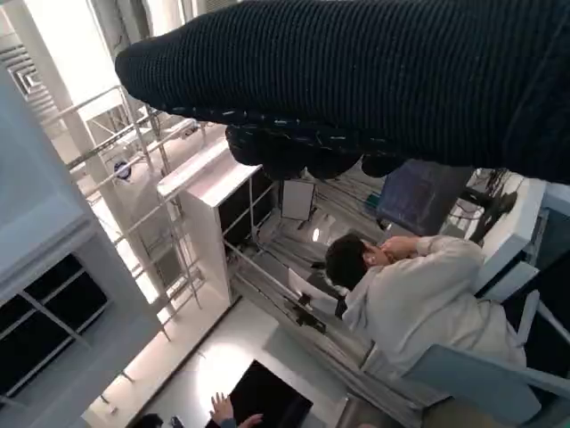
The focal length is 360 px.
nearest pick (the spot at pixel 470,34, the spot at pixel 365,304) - the spot at pixel 470,34
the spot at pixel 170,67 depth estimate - 80 millimeters
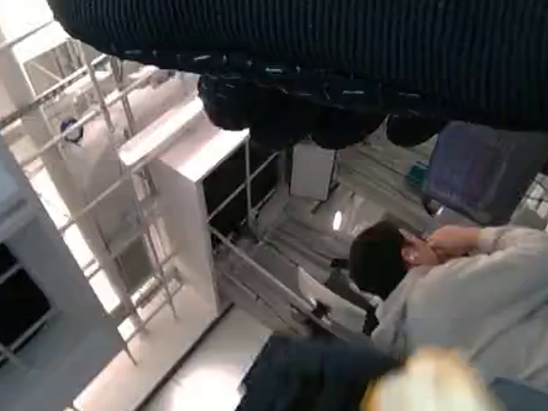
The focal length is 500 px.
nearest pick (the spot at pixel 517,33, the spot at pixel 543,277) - the spot at pixel 517,33
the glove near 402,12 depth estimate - 60 millimeters
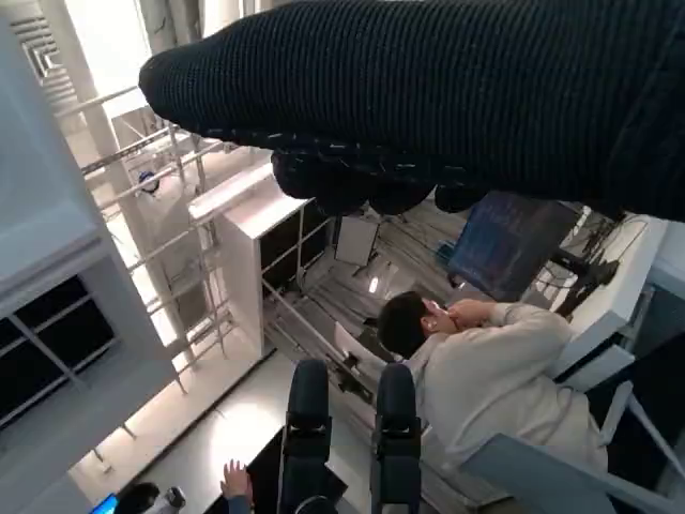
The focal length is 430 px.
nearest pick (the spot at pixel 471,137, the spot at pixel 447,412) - the spot at pixel 471,137
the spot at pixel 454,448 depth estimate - 1075 millimeters
